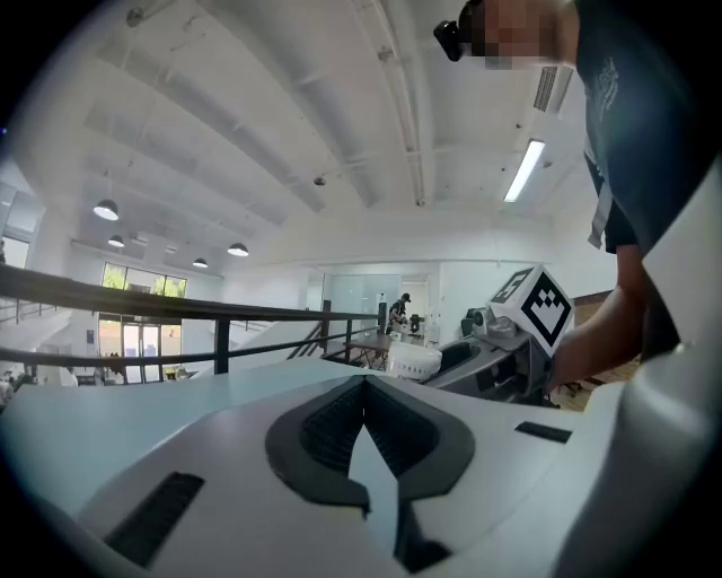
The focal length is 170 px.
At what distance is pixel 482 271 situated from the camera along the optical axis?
2886 mm

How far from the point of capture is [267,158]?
2605mm

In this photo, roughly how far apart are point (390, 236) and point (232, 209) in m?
4.257

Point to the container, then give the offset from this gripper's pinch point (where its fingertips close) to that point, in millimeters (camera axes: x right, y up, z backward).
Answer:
(414, 360), offset (45, -15, -43)

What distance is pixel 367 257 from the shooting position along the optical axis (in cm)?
369.4

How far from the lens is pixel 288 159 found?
8.769ft

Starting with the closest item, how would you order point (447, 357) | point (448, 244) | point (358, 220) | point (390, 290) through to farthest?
point (447, 357) < point (448, 244) < point (358, 220) < point (390, 290)

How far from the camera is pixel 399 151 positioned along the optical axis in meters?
2.319

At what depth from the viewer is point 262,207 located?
399.8cm

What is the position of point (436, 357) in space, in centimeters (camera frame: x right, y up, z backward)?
(7.4, -6.6, -15.3)

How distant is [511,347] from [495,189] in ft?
13.149

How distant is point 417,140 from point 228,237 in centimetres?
600.6

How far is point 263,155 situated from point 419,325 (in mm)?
5495

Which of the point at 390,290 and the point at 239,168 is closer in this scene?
the point at 239,168

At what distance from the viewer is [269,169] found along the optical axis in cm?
274.7

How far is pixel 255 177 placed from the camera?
2.982m

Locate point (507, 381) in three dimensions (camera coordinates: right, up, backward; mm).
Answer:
(132, -82, -114)

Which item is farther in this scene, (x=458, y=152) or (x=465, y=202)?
(x=465, y=202)
